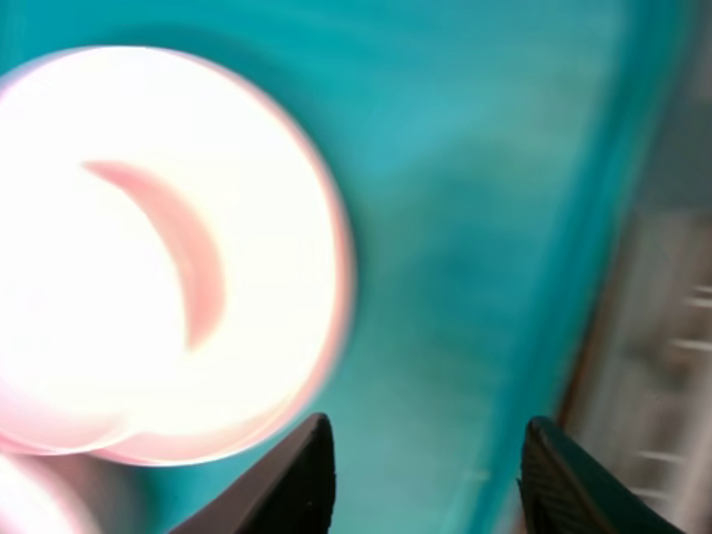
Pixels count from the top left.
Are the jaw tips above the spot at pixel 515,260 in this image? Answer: No.
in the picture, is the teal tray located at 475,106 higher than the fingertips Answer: Yes.
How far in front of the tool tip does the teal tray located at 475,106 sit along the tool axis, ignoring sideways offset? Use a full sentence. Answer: Depth-wise, along the approach, the teal tray located at 475,106 lies in front of the fingers by 14.3 cm.
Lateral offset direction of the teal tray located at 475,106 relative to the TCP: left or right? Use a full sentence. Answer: Relative to my fingers, the teal tray located at 475,106 is on my right.
